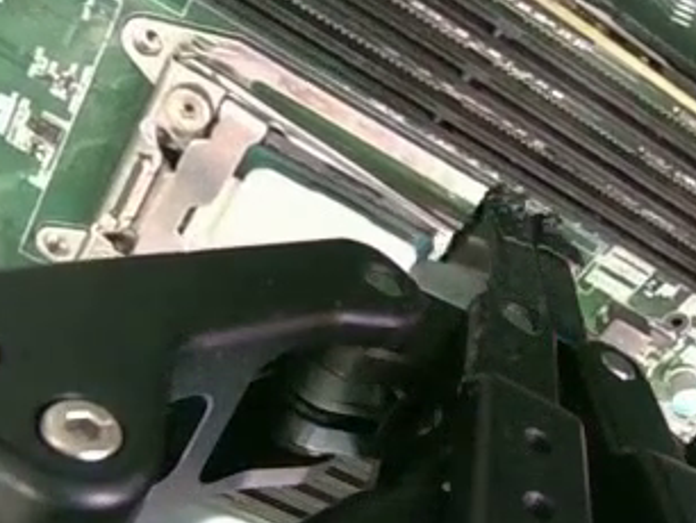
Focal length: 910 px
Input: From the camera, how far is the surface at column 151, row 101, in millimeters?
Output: around 180 mm
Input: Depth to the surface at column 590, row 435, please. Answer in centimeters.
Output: around 10.6 cm
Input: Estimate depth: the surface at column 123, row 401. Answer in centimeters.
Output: around 7.7 cm
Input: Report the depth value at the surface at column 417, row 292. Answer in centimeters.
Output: around 11.3 cm
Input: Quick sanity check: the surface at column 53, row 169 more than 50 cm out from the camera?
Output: no
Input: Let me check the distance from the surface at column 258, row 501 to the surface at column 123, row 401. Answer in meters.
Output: around 0.173 m
